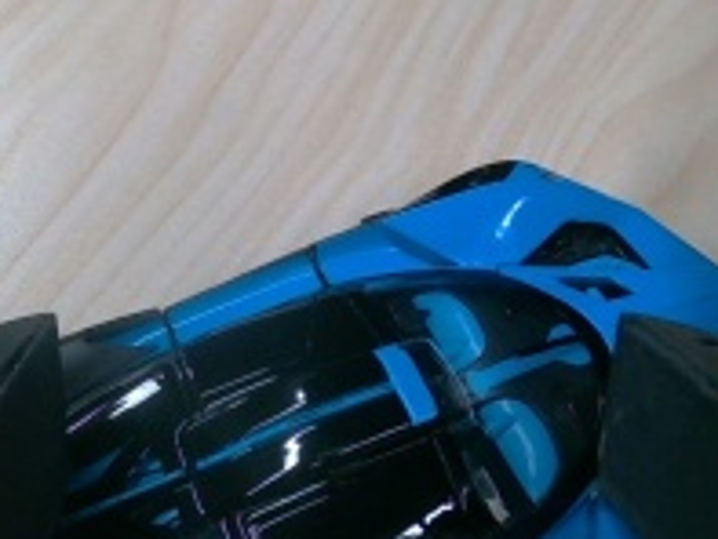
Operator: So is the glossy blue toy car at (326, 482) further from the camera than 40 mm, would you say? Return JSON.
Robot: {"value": true}
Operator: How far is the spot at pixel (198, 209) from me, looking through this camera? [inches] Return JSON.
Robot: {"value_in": 6.2}
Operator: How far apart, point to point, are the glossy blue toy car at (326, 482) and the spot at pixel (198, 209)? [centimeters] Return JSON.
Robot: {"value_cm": 8.7}
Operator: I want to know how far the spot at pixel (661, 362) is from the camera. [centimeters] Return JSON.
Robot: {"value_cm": 8.5}
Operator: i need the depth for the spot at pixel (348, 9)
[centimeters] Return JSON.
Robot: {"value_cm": 19.1}
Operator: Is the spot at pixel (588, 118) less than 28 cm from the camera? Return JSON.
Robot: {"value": true}
